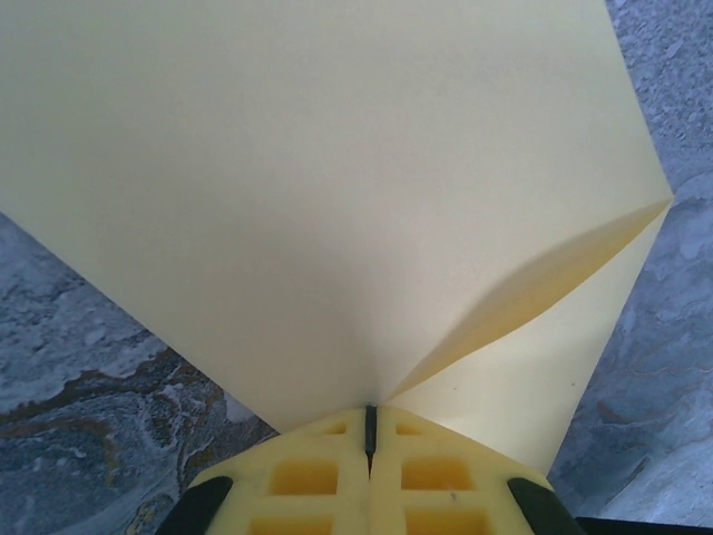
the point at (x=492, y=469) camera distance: 6.5 centimeters
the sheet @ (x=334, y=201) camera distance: 7.5 centimeters
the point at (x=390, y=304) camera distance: 8.6 centimeters
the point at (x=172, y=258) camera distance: 6.6 centimeters
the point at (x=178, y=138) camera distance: 6.2 centimeters
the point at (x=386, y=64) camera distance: 7.2 centimeters
